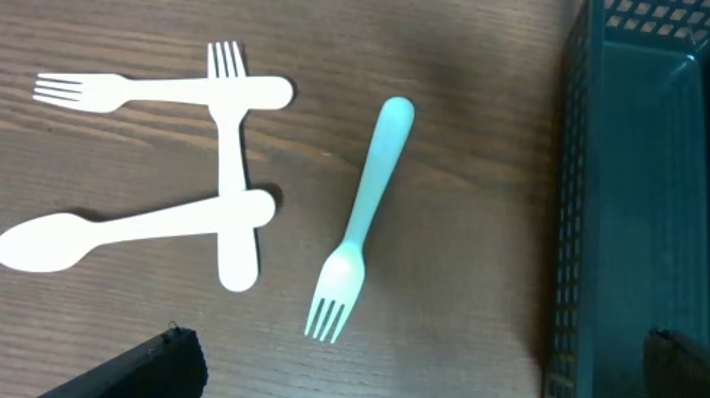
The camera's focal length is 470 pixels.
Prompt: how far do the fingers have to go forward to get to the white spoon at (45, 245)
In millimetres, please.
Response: 158 mm

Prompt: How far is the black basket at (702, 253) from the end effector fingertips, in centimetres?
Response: 27.7 cm

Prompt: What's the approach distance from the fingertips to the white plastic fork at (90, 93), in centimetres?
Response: 22.8 cm

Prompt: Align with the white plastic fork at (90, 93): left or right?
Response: Left

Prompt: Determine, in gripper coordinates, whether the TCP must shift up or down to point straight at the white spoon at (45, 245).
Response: Down

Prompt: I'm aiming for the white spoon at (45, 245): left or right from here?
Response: Left

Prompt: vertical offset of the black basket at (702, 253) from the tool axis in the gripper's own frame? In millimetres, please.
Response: 98 mm down

